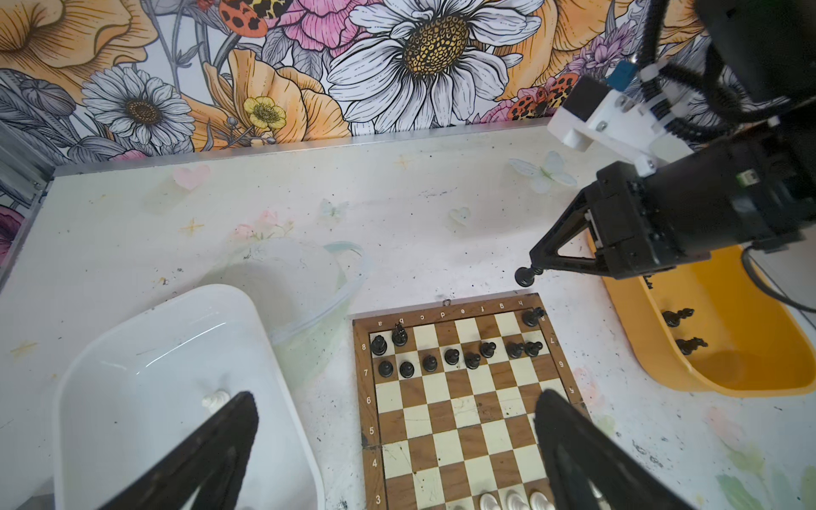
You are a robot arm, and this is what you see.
### Where along the depth axis is the white tray @ 154,353, counting from the camera? Give it in cm. Number only.
30.7

### Quick check: fingertips to the board @ 441,423, along the approach axis, how far? Give it in cm. Number only.
12.2

### For alignment with the white tray @ 154,353, would you move the gripper left or right?
left

### The board @ 441,423 - right of the hand or not?
yes

